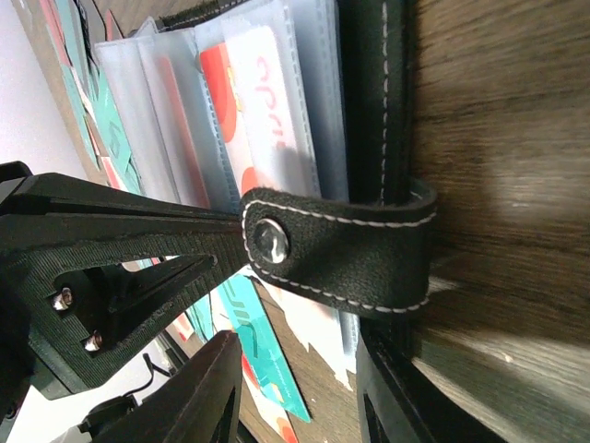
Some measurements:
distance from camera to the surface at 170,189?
15.1 centimetres.
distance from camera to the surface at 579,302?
5.6 centimetres.
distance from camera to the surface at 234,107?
10.1 centimetres.
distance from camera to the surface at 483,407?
8.1 centimetres.
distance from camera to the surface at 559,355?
6.2 centimetres.
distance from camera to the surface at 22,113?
61.1 centimetres.
